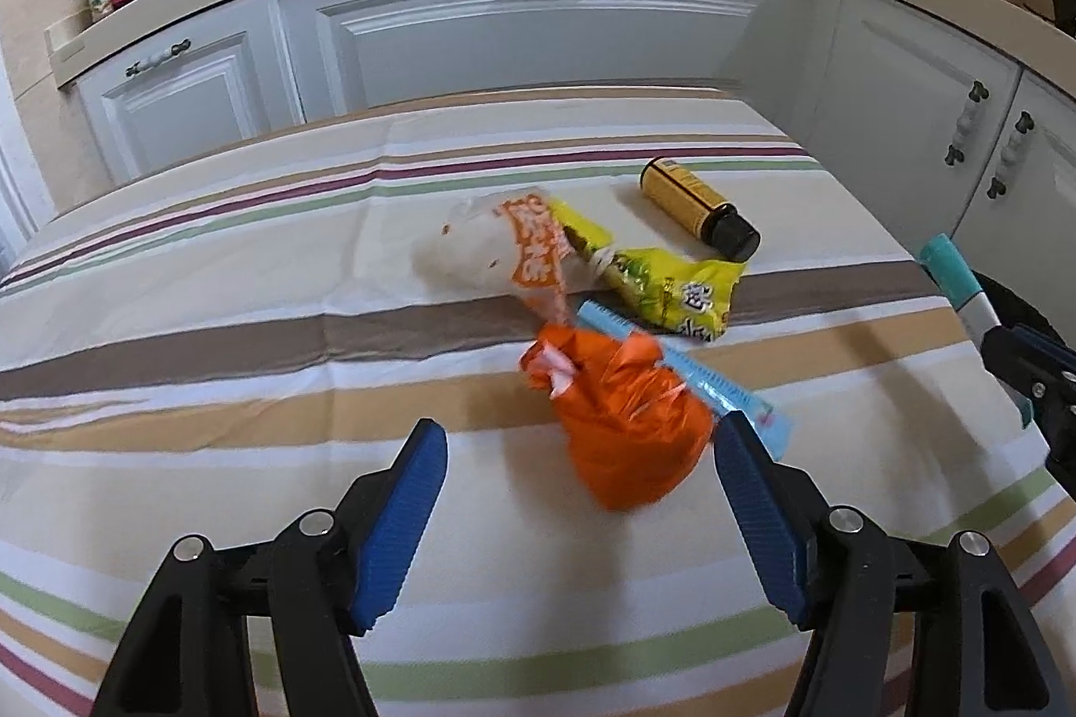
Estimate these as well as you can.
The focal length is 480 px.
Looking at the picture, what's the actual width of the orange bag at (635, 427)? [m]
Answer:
0.033
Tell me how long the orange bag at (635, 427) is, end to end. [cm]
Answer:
6.1
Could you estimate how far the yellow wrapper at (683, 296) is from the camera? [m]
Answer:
0.182
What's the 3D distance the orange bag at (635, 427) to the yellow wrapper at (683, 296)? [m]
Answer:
0.073
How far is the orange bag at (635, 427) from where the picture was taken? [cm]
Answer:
12.3
